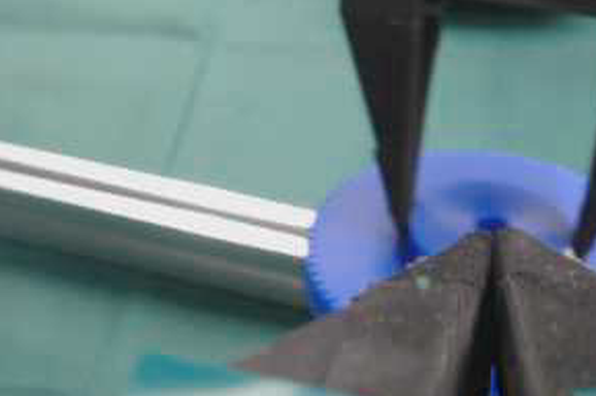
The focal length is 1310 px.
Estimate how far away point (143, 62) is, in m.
0.592
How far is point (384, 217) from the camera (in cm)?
31.7
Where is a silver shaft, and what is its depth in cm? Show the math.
Location: (205, 234)
Opposite edges: (60, 248), (76, 159)
Span in pixels = sqrt((76 - 60)**2 + (248 - 159)**2) = 90 px
Real span ~ 3.3 cm
Depth = focal length * real span / span in pixels = 1310 * 3.3 / 90 = 48.0 cm
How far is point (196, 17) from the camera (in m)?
0.625
